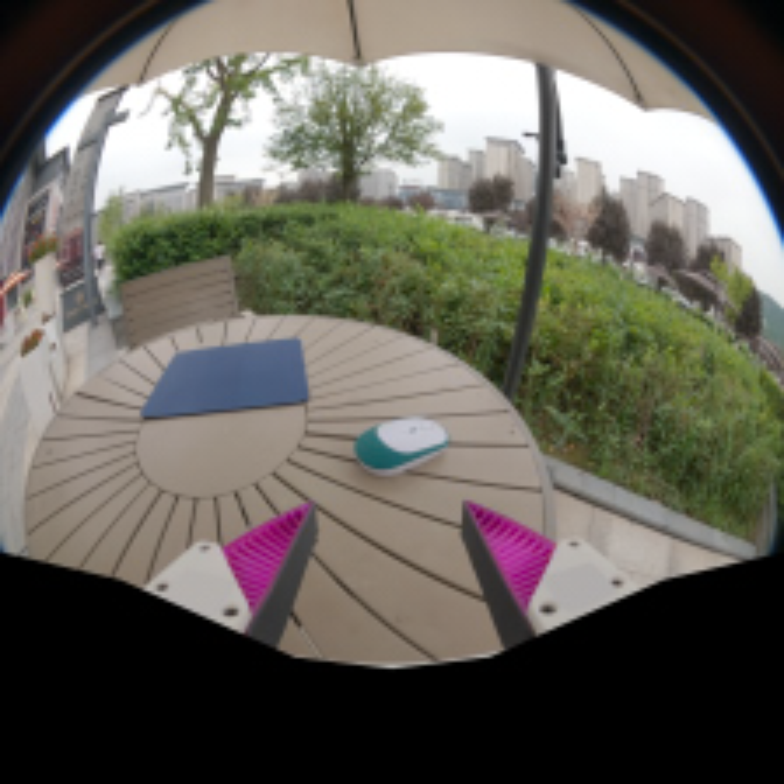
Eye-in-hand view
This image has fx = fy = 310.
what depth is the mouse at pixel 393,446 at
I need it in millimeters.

288mm

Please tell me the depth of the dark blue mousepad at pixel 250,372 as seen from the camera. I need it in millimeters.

434mm

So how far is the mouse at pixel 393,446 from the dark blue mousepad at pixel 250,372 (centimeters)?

27.5cm

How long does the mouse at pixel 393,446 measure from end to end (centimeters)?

9.5cm

